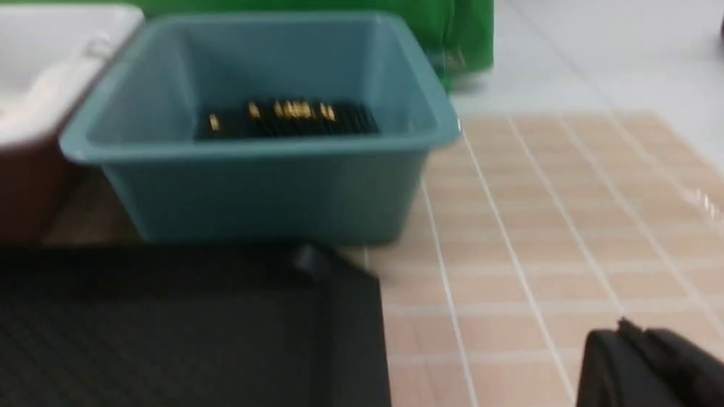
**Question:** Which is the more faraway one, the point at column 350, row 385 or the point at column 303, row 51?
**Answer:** the point at column 303, row 51

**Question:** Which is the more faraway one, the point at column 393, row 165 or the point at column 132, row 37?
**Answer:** the point at column 132, row 37

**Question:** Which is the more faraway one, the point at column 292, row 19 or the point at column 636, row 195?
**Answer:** the point at column 292, row 19

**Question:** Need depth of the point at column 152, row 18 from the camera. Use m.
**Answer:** 0.632 metres

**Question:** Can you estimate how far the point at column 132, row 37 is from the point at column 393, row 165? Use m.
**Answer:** 0.283 metres

